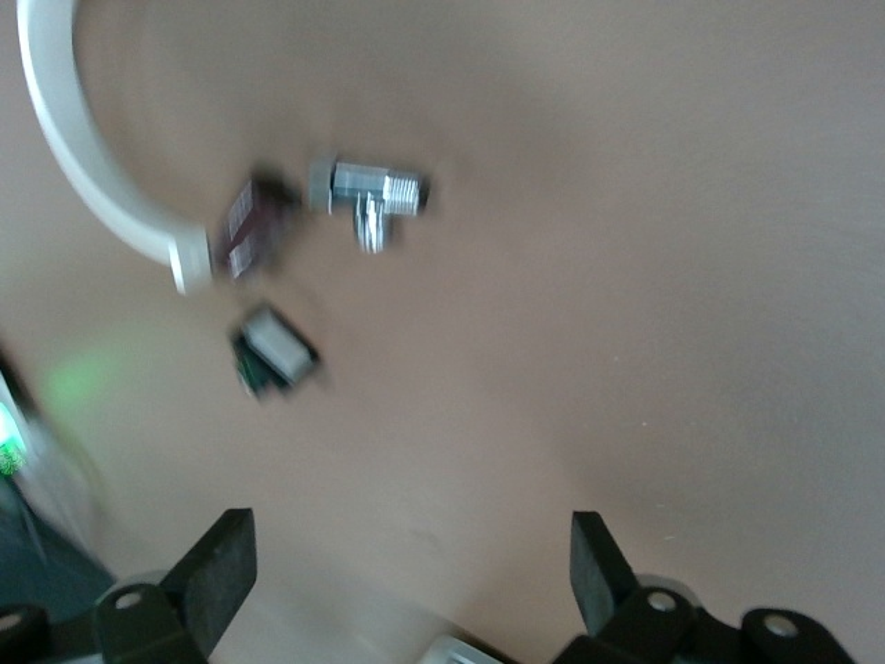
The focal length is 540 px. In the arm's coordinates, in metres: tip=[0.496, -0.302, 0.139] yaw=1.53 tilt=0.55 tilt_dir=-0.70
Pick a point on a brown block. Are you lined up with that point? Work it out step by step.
Brown block: pixel (252, 223)
Spot straight below the gripper: (521, 327)
Gap right in the image ≈ -0.143 m
Gap up in the image ≈ 0.051 m
Image right, in the arm's axes = (cos(yaw), sin(yaw)) = (cos(1.53), sin(1.53)) = (0.041, 0.999)
Image up, in the arm's axes = (-sin(yaw), cos(yaw)) = (-0.999, 0.041)
Move = gap right · image right + gap up · image up = -0.143 · (0.041, 0.999) + 0.051 · (-0.999, 0.041) = (-0.057, -0.141) m
Target = tip + move = (0.496, -0.302) + (-0.057, -0.141) = (0.439, -0.443) m
Distance to move = √((-0.057)² + (-0.141)²) = 0.152 m
Lined up (within 0.02 m)? 0.152 ≥ 0.02, so no
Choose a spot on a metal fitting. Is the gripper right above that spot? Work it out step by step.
Metal fitting: pixel (367, 194)
Spot straight below the gripper: (521, 327)
Gap right in the image ≈ -0.075 m
Gap up in the image ≈ 0.070 m
Image right, in the arm's axes = (cos(yaw), sin(yaw)) = (cos(1.53), sin(1.53)) = (0.041, 0.999)
Image up, in the arm's axes = (-sin(yaw), cos(yaw)) = (-0.999, 0.041)
Move = gap right · image right + gap up · image up = -0.075 · (0.041, 0.999) + 0.070 · (-0.999, 0.041) = (-0.073, -0.072) m
Target = tip + move = (0.496, -0.302) + (-0.073, -0.072) = (0.423, -0.374) m
Distance to move = √((-0.073)² + (-0.072)²) = 0.103 m
Lined up (within 0.02 m)? 0.103 ≥ 0.02, so no
